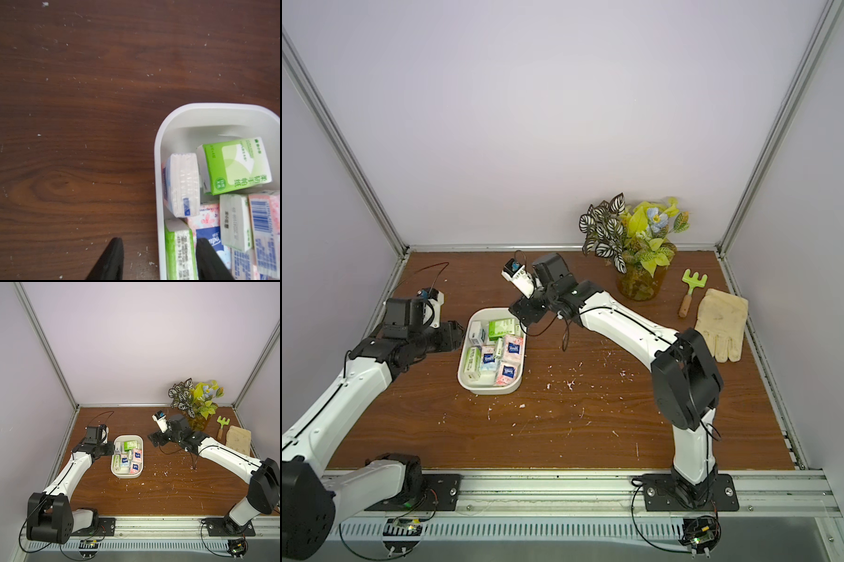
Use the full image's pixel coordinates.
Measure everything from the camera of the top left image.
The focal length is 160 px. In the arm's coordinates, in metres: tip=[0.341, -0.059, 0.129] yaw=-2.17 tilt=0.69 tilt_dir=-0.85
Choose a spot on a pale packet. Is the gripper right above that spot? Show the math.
Pale packet: at (181, 184)
Where the gripper would land: (145, 211)
Error right in the image ≈ 0.024 m
Error up in the image ≈ 0.031 m
Image right, in the arm's axes = (cos(yaw), sin(yaw)) = (cos(-2.17), sin(-2.17)) = (-0.564, -0.826)
Image up, in the arm's axes = (-sin(yaw), cos(yaw)) = (0.826, -0.564)
Move = error right × image right + error up × image up = 0.024 × (-0.564, -0.826) + 0.031 × (0.826, -0.564) = (0.012, -0.037) m
Target = tip + move = (0.341, -0.059) + (0.012, -0.037) = (0.353, -0.096) m
Length of the move = √(0.012² + (-0.037)²) = 0.039 m
Lined up (within 0.02 m)? 0.039 ≥ 0.02, so no
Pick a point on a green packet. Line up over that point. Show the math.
Green packet: at (236, 166)
Where the gripper would land: (145, 211)
Error right in the image ≈ 0.093 m
Error up in the image ≈ 0.050 m
Image right, in the arm's axes = (cos(yaw), sin(yaw)) = (cos(-2.17), sin(-2.17)) = (-0.564, -0.826)
Image up, in the arm's axes = (-sin(yaw), cos(yaw)) = (0.826, -0.564)
Move = error right × image right + error up × image up = 0.093 × (-0.564, -0.826) + 0.050 × (0.826, -0.564) = (-0.011, -0.105) m
Target = tip + move = (0.341, -0.059) + (-0.011, -0.105) = (0.330, -0.164) m
Length of the move = √((-0.011)² + (-0.105)²) = 0.106 m
Lined up to begin with (within 0.02 m)? 0.106 ≥ 0.02, so no
